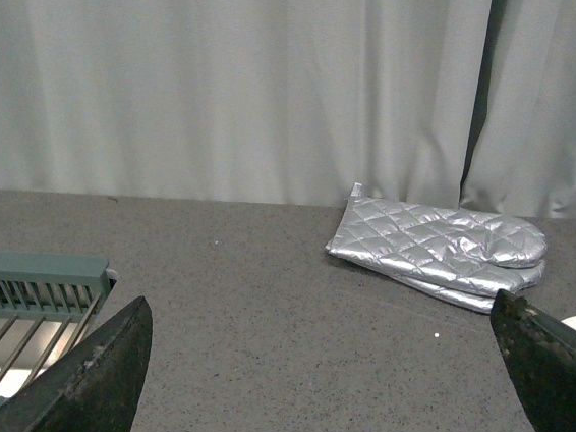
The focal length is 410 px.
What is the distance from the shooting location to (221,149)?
61.9 cm

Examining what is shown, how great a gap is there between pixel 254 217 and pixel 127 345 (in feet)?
1.79

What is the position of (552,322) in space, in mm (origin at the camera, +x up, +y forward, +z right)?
(-22, 84, 55)

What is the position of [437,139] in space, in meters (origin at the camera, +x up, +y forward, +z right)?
(0.110, 0.589, 0.213)

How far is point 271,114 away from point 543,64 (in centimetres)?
36.0

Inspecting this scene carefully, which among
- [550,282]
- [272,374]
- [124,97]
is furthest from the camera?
[124,97]

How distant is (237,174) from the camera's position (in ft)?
2.10

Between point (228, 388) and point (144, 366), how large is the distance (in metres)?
0.31

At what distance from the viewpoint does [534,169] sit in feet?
2.08

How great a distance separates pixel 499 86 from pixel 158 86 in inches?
18.16

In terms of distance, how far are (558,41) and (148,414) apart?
644mm

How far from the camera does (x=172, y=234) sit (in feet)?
1.89

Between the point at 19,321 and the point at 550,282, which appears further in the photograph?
the point at 550,282

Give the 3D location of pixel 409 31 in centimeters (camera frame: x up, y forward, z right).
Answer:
(23.5, 52.8, 15.5)

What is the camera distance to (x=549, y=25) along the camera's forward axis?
0.51 m

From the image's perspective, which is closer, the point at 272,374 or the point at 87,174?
the point at 272,374

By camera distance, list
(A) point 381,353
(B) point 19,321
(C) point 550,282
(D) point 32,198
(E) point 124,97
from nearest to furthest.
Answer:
(A) point 381,353
(B) point 19,321
(C) point 550,282
(E) point 124,97
(D) point 32,198

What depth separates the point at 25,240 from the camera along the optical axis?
1.815 feet

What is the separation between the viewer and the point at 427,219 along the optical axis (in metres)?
0.57

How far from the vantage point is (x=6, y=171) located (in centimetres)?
65.8

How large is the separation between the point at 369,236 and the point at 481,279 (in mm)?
139

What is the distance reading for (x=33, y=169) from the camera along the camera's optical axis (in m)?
0.65

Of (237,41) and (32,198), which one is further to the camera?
(32,198)
